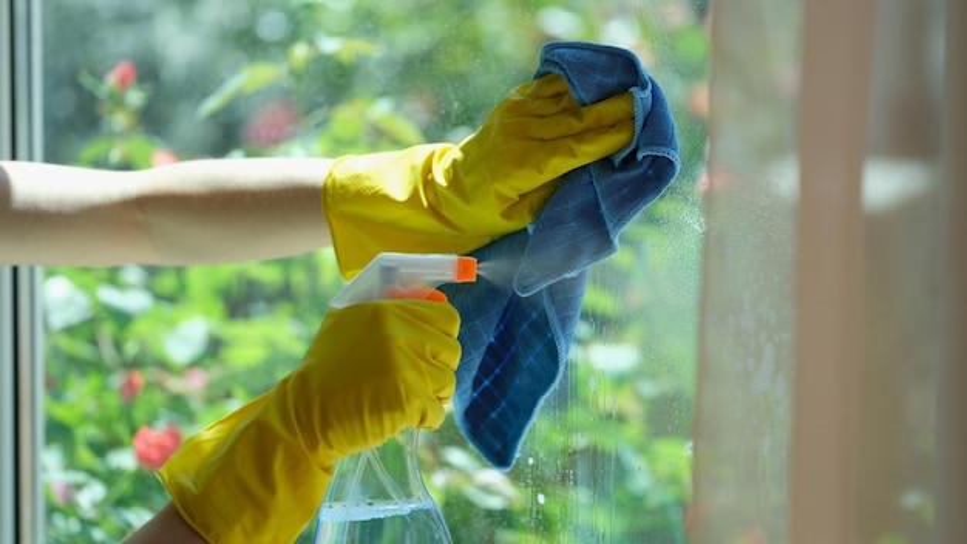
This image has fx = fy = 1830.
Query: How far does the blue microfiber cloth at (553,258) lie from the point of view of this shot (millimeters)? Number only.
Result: 1259
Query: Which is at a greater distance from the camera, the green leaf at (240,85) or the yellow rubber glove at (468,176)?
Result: green leaf
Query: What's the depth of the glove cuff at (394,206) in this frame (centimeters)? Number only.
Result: 132.6
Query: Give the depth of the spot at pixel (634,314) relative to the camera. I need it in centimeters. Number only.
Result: 137.7
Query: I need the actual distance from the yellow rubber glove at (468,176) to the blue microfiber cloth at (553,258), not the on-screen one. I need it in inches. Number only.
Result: 3.4
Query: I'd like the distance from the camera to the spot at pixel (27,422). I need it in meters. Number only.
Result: 1.968
